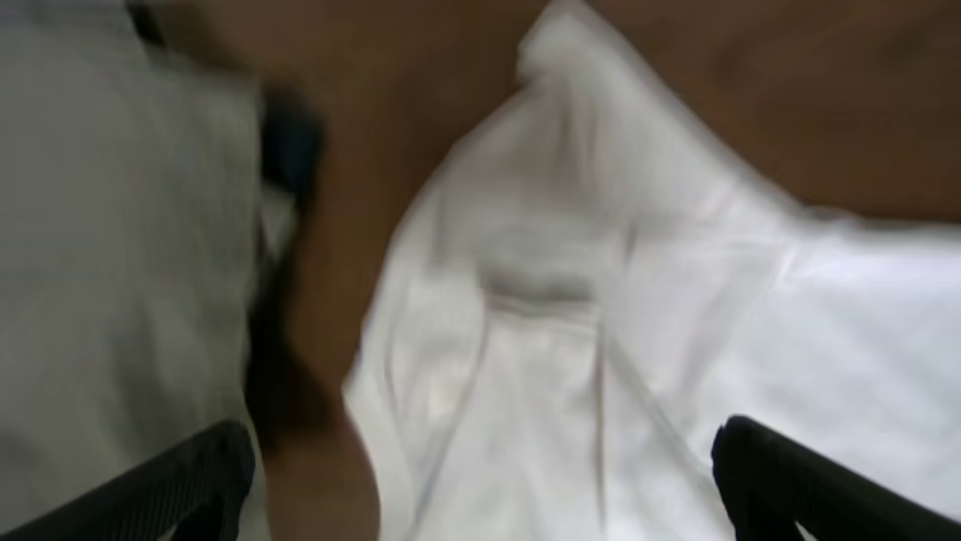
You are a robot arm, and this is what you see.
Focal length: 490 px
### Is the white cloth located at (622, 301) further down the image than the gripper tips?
no

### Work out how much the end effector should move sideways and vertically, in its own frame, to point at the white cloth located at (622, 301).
right 81 mm; down 68 mm

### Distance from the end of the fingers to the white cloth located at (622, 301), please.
205 mm

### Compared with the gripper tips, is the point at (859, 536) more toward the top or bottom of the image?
bottom

